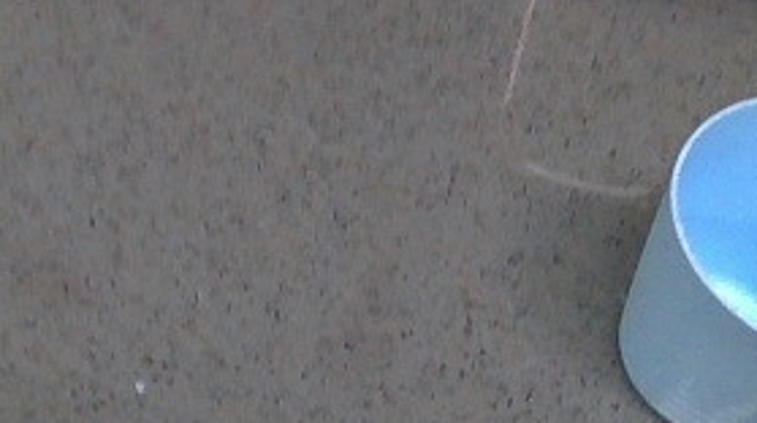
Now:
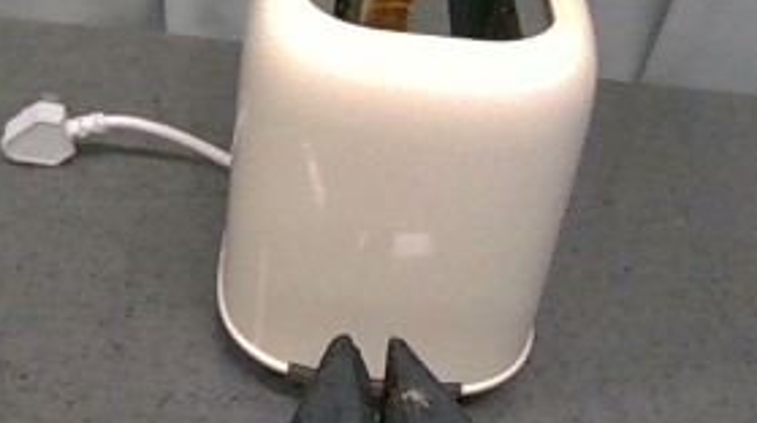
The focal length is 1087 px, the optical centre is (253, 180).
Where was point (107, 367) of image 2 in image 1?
out of view
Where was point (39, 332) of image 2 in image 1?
out of view
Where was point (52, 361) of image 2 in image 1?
out of view
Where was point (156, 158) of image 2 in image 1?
out of view
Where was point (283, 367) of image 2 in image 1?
out of view
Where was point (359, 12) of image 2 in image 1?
out of view
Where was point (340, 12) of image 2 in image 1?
out of view
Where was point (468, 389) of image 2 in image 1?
out of view
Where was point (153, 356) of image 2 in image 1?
out of view
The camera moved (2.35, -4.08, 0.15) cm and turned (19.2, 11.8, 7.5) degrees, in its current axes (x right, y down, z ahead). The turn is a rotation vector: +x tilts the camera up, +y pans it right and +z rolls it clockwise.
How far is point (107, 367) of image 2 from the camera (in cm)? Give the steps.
Same point in image 1: out of view, so can't triangulate
Depth by eye ≈ 46.3 cm
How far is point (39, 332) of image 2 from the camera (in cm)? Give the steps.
Same point in image 1: out of view, so can't triangulate
Depth by eye ≈ 47.7 cm
